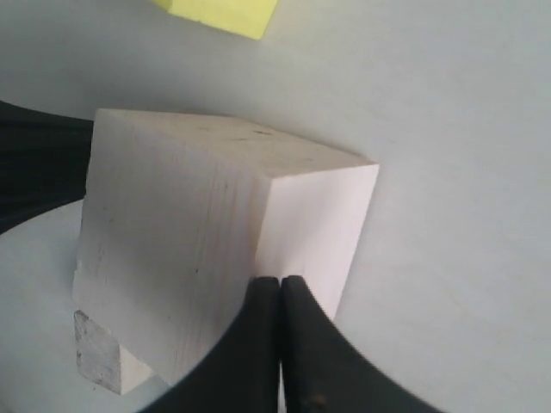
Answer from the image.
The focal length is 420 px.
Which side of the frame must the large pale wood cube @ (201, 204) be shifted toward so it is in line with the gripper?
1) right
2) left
1
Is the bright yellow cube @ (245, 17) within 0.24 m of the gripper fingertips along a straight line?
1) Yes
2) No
1
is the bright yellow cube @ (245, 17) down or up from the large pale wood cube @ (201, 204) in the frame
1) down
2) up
2
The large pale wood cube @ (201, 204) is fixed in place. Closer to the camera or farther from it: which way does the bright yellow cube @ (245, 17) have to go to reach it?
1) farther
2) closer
2
